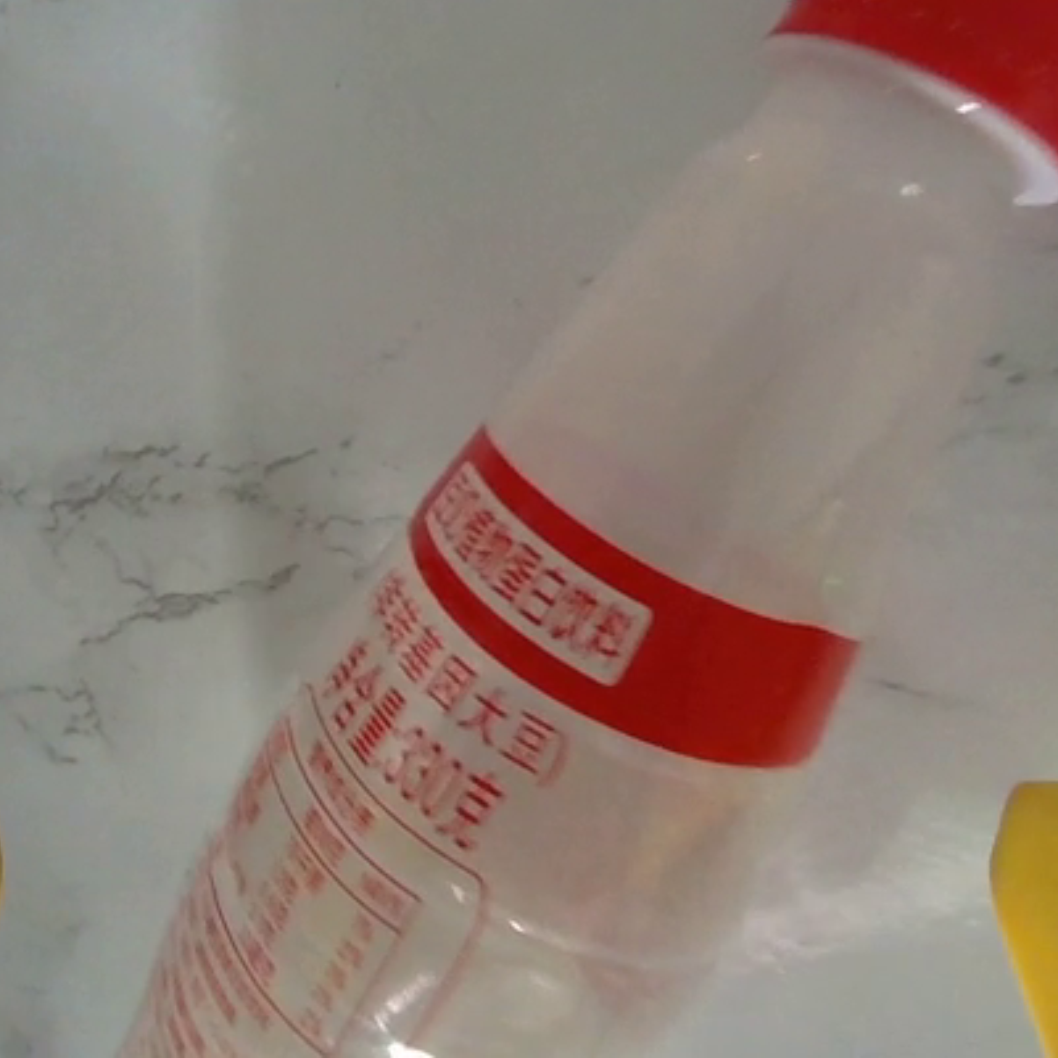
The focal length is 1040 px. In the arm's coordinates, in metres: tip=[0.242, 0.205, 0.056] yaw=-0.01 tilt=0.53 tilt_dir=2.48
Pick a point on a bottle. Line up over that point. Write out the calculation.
Bottle: at (505, 813)
Where the gripper would land: (496, 834)
Error right in the image ≈ 0.003 m
Error up in the image ≈ 0.004 m
Image right, in the arm's axes = (cos(yaw), sin(yaw)) = (cos(-0.01), sin(-0.01)) = (1.000, -0.010)
Image up, in the arm's axes = (-sin(yaw), cos(yaw)) = (0.010, 1.000)
Move = error right × image right + error up × image up = 0.003 × (1.000, -0.010) + 0.004 × (0.010, 1.000) = (0.003, 0.004) m
New position = tip + move = (0.242, 0.205) + (0.003, 0.004) = (0.245, 0.209) m
Distance to move = √(0.003² + 0.004²) = 0.005 m
Already lined up (within 0.02 m)? 0.005 < 0.02, so yes
